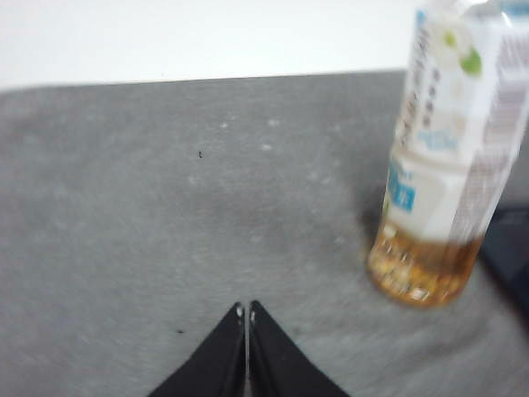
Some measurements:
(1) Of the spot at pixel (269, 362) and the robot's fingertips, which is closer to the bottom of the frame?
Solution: the spot at pixel (269, 362)
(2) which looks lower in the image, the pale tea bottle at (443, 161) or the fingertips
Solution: the fingertips
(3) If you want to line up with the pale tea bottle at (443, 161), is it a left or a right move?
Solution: right
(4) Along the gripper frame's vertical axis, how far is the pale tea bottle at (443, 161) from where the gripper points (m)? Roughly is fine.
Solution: up by 0.02
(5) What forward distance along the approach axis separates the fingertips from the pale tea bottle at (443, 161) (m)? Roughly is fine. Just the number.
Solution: 0.11
